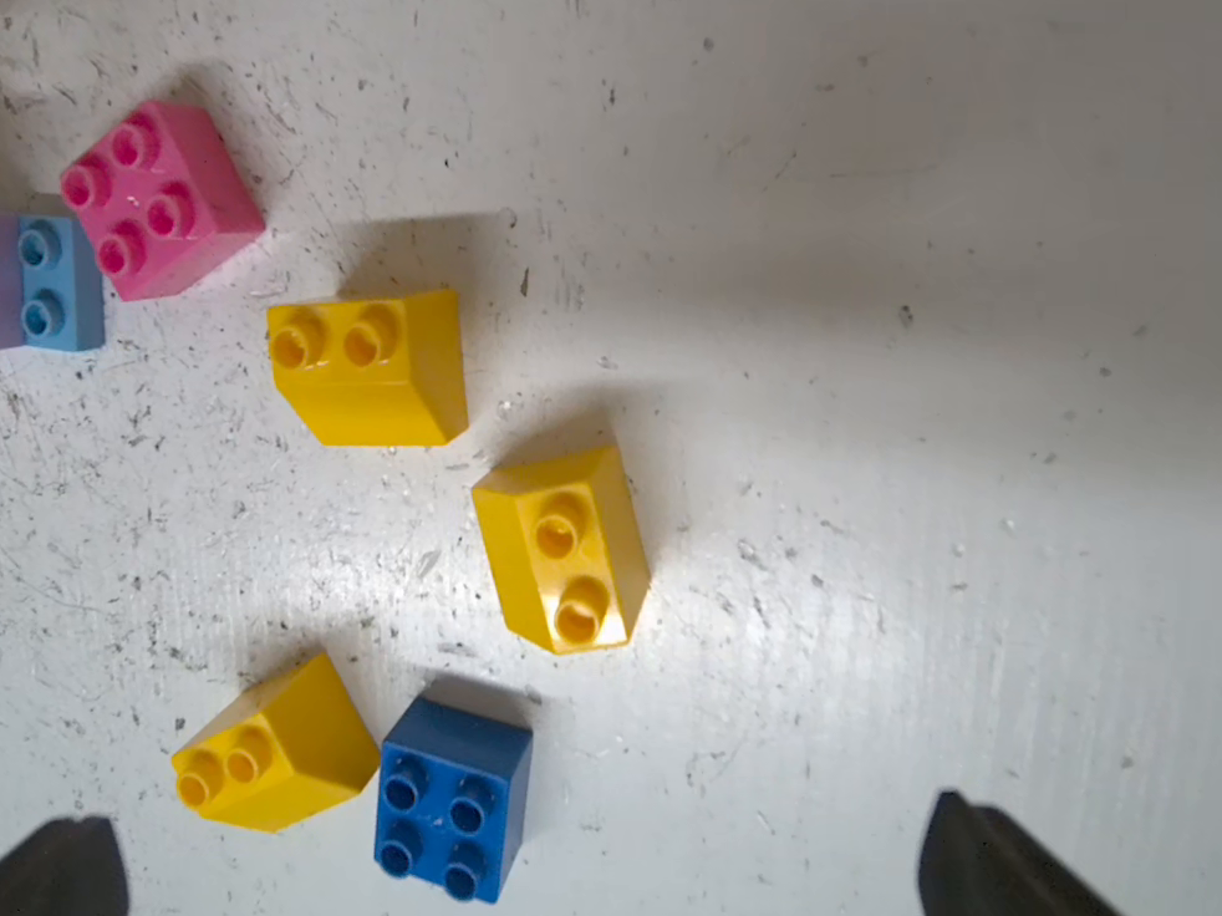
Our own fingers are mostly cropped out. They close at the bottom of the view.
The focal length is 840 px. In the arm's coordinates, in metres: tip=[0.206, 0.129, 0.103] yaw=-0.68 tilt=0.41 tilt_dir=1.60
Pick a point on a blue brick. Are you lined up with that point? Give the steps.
Blue brick: at (451, 756)
Going straight down, the gripper lands at: (607, 621)
Gap right in the image ≈ -0.038 m
Gap up in the image ≈ -0.041 m
Image right, in the arm's axes = (cos(yaw), sin(yaw)) = (cos(-0.68), sin(-0.68)) = (0.778, -0.629)
Image up, in the arm's axes = (-sin(yaw), cos(yaw)) = (0.629, 0.778)
Move = gap right × image right + gap up × image up = -0.038 × (0.778, -0.629) + (-0.041) × (0.629, 0.778) = (-0.055, -0.008) m
Goal = tip + move = (0.206, 0.129) + (-0.055, -0.008) = (0.151, 0.121) m
Distance to move = √((-0.055)² + (-0.008)²) = 0.056 m
Lined up (within 0.02 m)? 0.056 ≥ 0.02, so no
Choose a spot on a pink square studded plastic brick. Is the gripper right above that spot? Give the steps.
Pink square studded plastic brick: at (159, 200)
Going straight down, the gripper lands at: (607, 621)
Gap right in the image ≈ -0.101 m
Gap up in the image ≈ 0.075 m
Image right, in the arm's axes = (cos(yaw), sin(yaw)) = (cos(-0.68), sin(-0.68)) = (0.778, -0.629)
Image up, in the arm's axes = (-sin(yaw), cos(yaw)) = (0.629, 0.778)
Move = gap right × image right + gap up × image up = -0.101 × (0.778, -0.629) + 0.075 × (0.629, 0.778) = (-0.031, 0.122) m
Goal = tip + move = (0.206, 0.129) + (-0.031, 0.122) = (0.175, 0.251) m
Distance to move = √((-0.031)² + 0.122²) = 0.126 m
Lined up (within 0.02 m)? 0.126 ≥ 0.02, so no
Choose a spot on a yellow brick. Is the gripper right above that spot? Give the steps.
Yellow brick: at (284, 756)
Going straight down, the gripper lands at: (607, 621)
Gap right in the image ≈ -0.074 m
Gap up in the image ≈ -0.041 m
Image right, in the arm's axes = (cos(yaw), sin(yaw)) = (cos(-0.68), sin(-0.68)) = (0.778, -0.629)
Image up, in the arm's axes = (-sin(yaw), cos(yaw)) = (0.629, 0.778)
Move = gap right × image right + gap up × image up = -0.074 × (0.778, -0.629) + (-0.041) × (0.629, 0.778) = (-0.083, 0.015) m
Goal = tip + move = (0.206, 0.129) + (-0.083, 0.015) = (0.123, 0.144) m
Distance to move = √((-0.083)² + 0.015²) = 0.084 m
Lined up (within 0.02 m)? 0.084 ≥ 0.02, so no
